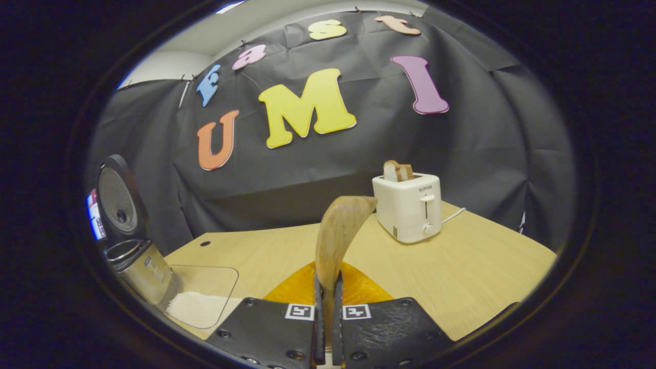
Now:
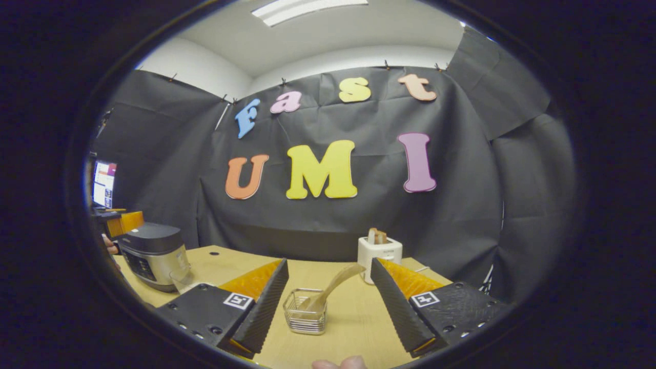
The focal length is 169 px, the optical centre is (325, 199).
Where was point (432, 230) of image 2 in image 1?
[455, 162]
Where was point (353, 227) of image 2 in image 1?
[362, 165]
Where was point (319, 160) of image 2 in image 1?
[298, 95]
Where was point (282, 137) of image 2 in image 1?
[250, 86]
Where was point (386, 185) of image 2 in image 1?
[392, 108]
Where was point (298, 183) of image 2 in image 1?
[278, 127]
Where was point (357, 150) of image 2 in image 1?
[344, 77]
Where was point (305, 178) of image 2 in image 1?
[286, 119]
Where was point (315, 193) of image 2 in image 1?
[303, 133]
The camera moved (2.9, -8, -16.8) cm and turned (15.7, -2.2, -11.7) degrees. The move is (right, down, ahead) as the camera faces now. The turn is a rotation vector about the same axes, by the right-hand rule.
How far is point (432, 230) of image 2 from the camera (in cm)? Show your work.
Same point in image 1: (455, 162)
Lens distortion: too large to triangulate
Estimated depth ≈ 62.8 cm
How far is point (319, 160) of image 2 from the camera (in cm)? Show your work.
Same point in image 1: (298, 95)
Lens distortion: too large to triangulate
Estimated depth ≈ 79.3 cm
